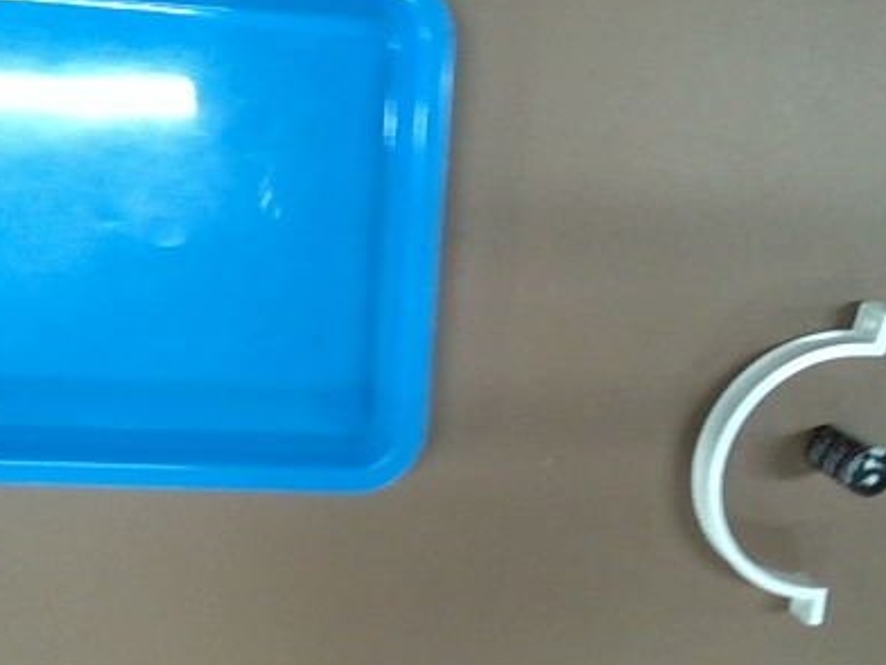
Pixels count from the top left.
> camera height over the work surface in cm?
47.5
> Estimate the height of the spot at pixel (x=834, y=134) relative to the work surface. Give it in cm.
0.0
